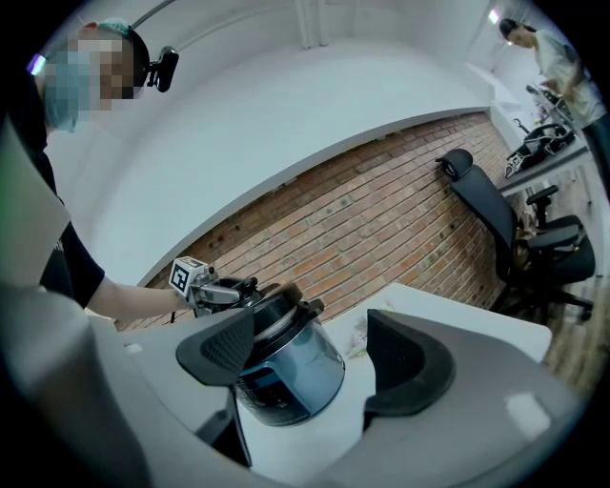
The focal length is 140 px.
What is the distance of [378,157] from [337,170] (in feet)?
0.82

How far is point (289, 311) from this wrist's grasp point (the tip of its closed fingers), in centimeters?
16.3

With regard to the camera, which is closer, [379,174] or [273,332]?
[273,332]

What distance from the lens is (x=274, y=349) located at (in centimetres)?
19.5

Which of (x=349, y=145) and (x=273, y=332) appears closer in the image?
(x=273, y=332)

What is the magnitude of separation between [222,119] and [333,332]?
1.29 meters

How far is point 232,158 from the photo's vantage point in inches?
23.84

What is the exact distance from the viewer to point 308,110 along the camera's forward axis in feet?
1.98

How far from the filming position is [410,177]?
646 mm

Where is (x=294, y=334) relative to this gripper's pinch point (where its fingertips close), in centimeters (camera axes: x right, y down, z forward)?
(-1.5, 10.7, 11.6)

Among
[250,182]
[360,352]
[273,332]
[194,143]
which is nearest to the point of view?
[273,332]

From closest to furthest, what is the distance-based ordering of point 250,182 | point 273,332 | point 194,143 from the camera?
point 273,332 → point 250,182 → point 194,143

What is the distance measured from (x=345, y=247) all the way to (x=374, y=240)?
0.456 ft

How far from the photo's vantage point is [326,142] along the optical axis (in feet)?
1.86

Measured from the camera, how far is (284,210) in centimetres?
69.7

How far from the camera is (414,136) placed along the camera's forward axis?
2.202ft

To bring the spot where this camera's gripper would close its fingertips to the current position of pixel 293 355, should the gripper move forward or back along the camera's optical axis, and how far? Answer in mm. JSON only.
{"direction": "forward", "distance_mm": 95}

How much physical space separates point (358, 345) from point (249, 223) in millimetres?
685

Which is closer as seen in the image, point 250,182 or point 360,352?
point 360,352

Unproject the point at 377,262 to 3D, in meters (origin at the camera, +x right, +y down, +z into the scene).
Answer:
(0.327, 0.098, 0.619)

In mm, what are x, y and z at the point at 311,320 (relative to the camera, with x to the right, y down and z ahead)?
(9, 156, 262)

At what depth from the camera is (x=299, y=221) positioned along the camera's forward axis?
0.68m

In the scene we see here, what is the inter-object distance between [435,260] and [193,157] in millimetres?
1428

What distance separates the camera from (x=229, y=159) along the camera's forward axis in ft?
1.99

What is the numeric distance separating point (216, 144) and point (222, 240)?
1.776ft

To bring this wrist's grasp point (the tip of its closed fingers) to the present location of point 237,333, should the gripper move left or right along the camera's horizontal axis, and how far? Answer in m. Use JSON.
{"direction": "left", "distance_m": 0.029}

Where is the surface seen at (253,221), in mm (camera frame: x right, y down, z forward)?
(-274, -100, 708)
